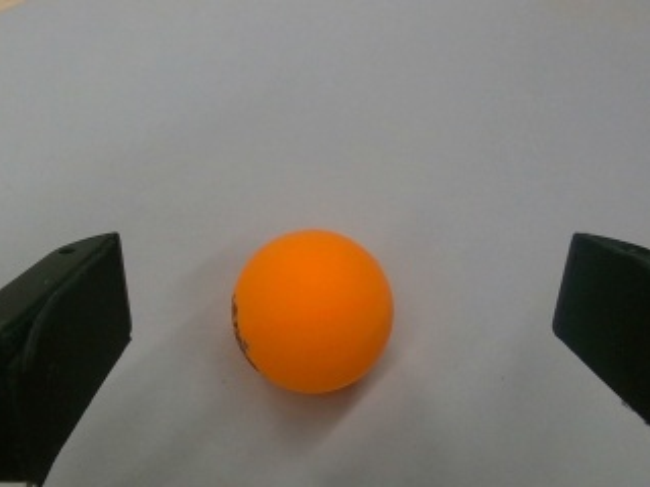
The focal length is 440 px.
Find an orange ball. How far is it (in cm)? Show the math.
Location: (313, 299)
Opposite edges: (264, 375), (360, 247)
Size in pixels = √((360 - 264)² + (375 - 247)²) = 160 px
Physical size ≈ 3.9 cm
Depth = focal length × physical size / size in pixels = 440 × 3.9 / 160 = 10.7 cm
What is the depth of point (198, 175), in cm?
15.7
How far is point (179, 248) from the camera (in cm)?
14.3
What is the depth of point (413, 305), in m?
0.140
